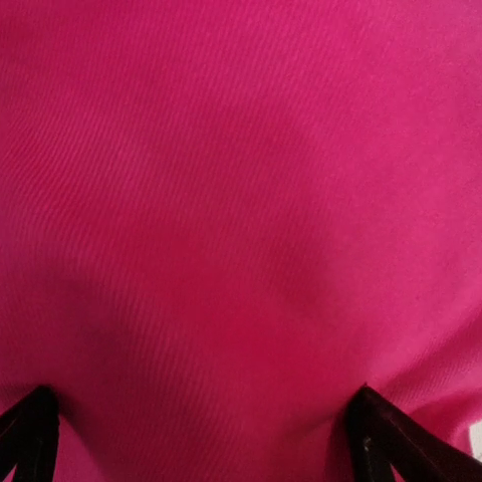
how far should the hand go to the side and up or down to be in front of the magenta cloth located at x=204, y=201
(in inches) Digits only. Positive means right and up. 0.0, 2.3
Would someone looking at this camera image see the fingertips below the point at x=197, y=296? yes
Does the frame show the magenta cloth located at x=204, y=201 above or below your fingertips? above
